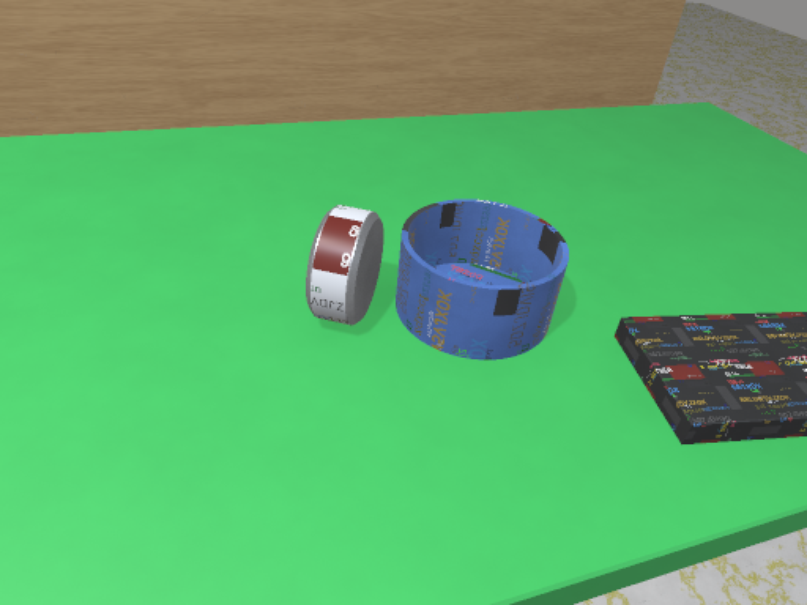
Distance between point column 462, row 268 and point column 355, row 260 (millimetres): 147
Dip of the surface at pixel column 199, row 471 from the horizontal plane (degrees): 0
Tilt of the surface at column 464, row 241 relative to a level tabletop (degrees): 90
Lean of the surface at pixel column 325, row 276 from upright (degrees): 21
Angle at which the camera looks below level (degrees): 37
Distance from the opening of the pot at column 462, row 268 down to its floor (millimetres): 60
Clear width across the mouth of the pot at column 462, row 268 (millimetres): 116
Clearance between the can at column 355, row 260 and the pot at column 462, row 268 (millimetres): 15
